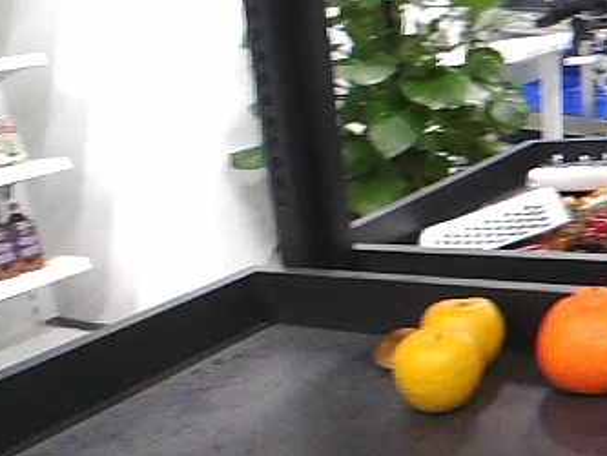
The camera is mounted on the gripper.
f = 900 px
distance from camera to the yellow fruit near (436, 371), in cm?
81.7
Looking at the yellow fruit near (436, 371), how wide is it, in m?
0.084
